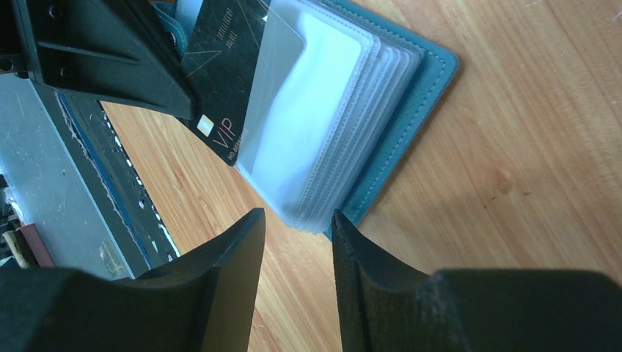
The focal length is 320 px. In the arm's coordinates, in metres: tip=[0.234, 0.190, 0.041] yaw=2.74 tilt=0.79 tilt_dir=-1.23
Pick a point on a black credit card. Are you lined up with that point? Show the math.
Black credit card: at (220, 73)
Where the gripper would land if lowered vertically: (295, 215)
Offset right in the picture ≈ -0.049 m
Offset up in the picture ≈ 0.064 m
Picture right, in the arm's axes = (cos(yaw), sin(yaw)) = (cos(2.74), sin(2.74)) = (-0.920, 0.391)
Picture up, in the arm's axes = (-sin(yaw), cos(yaw)) = (-0.391, -0.920)
Move = offset right * picture right + offset up * picture up = -0.049 * (-0.920, 0.391) + 0.064 * (-0.391, -0.920) = (0.020, -0.078) m
New position = tip + move = (0.234, 0.190) + (0.020, -0.078) = (0.254, 0.112) m
Distance to move = sqrt(0.020^2 + (-0.078)^2) = 0.081 m
Lined up (within 0.02 m)? 0.081 >= 0.02, so no
